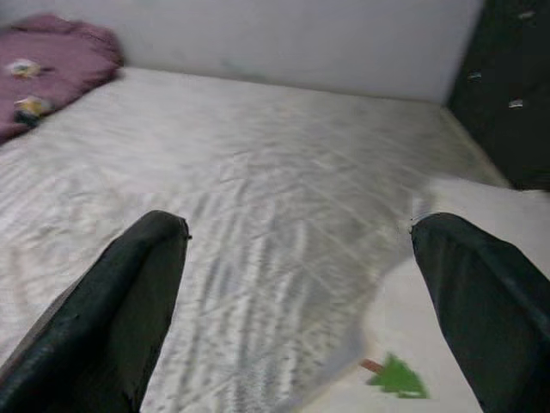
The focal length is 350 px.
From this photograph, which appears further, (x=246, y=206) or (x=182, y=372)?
(x=246, y=206)

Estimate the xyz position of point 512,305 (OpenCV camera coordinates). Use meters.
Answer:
(0.043, 0.018, 0.064)

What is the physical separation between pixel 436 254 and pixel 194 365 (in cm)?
41.6

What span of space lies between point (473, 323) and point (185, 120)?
39.54 inches

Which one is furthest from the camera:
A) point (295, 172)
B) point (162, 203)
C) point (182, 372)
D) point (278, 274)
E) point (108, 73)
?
point (108, 73)

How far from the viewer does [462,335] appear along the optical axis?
0.080m

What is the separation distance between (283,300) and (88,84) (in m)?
0.986

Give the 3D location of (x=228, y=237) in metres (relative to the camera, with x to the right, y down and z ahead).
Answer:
(-0.084, 0.060, 0.627)

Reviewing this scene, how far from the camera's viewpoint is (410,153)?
942mm

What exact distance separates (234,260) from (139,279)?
52.1 cm

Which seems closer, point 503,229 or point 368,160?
point 503,229

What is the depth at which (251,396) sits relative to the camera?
411 millimetres

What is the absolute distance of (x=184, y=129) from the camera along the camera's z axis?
0.949 metres

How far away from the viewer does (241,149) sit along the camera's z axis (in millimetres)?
888

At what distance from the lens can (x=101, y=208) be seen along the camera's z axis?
2.172ft

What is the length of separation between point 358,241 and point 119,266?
61.4 cm

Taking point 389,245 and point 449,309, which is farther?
point 389,245

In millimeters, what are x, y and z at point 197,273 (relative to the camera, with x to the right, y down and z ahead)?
(-123, 110, 553)

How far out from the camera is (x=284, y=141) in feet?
3.089

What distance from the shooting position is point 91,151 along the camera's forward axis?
0.832 m

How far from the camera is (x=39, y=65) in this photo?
1.135 meters

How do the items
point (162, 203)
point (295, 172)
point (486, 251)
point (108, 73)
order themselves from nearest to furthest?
point (486, 251) < point (162, 203) < point (295, 172) < point (108, 73)

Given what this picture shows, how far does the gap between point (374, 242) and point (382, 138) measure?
1.499ft
